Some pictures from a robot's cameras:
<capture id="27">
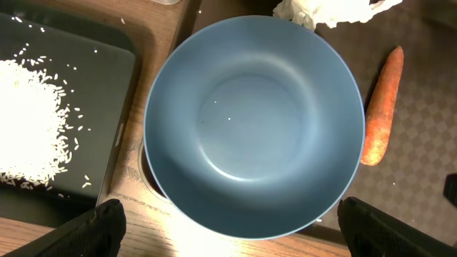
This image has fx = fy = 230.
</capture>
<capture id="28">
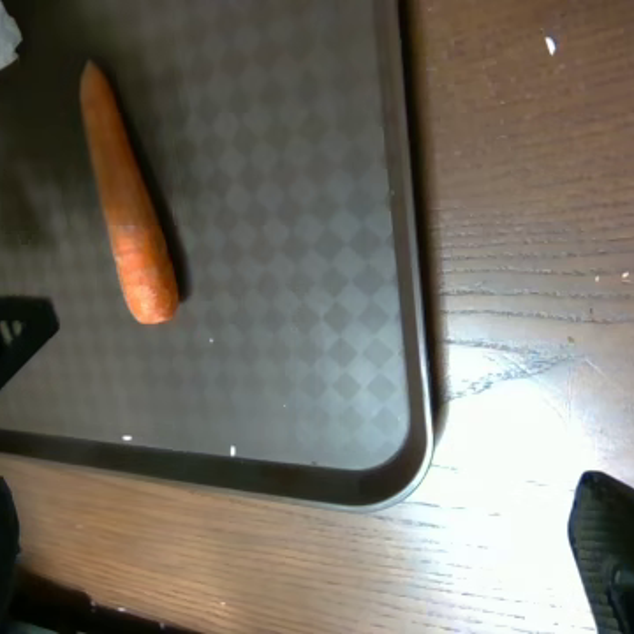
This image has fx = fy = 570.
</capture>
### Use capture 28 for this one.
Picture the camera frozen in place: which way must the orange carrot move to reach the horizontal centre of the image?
Right.

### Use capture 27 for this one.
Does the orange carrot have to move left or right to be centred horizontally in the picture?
Left.

